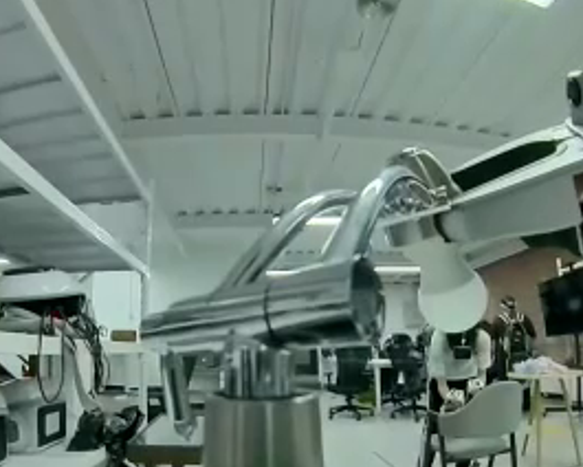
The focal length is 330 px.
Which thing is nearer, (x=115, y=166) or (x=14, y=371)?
(x=115, y=166)

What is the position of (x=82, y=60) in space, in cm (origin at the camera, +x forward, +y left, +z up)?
(185.6, 128.7, 118.0)

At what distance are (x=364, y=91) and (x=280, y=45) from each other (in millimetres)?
753

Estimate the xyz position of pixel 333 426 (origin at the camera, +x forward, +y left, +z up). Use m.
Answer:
(3.500, -0.549, -2.250)

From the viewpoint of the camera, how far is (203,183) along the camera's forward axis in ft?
12.036

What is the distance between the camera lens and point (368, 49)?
215.0cm

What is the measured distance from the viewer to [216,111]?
262.5cm

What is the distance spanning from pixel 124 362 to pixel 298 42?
15.178 ft

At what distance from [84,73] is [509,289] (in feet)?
18.096

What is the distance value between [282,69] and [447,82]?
1221 mm

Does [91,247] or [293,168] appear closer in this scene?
[91,247]

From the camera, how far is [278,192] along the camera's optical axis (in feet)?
13.081

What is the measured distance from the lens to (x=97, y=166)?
140.0 centimetres

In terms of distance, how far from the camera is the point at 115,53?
193.2cm

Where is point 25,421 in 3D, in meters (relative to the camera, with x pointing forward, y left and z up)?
(0.734, 0.841, -0.563)

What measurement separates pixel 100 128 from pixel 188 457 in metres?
1.249

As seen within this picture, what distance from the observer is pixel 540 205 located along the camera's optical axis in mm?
143

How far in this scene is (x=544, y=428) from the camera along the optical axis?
2.709 metres

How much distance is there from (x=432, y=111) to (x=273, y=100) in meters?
1.301

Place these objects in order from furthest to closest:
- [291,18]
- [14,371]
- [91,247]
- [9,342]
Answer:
[14,371] > [291,18] > [91,247] > [9,342]

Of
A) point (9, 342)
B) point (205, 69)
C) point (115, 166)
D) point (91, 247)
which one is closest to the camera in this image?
point (9, 342)

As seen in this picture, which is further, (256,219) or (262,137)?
(256,219)

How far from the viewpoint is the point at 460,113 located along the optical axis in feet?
9.003
